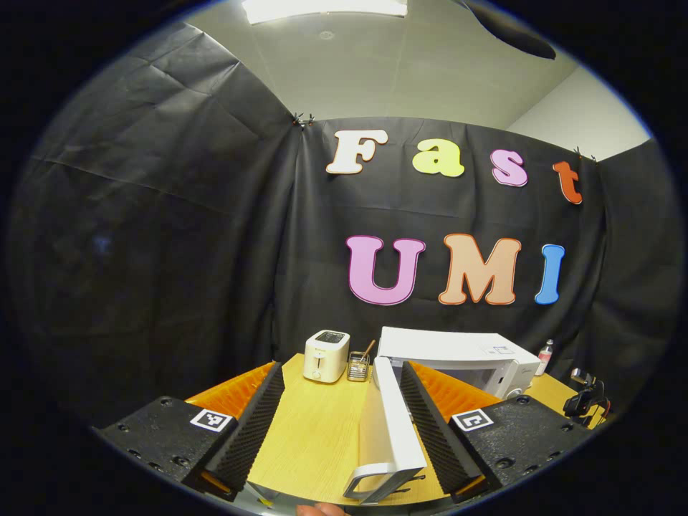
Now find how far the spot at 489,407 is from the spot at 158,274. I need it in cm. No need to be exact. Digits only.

64

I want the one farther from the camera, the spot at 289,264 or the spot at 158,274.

spot at 289,264

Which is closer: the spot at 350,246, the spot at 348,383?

spot at 348,383

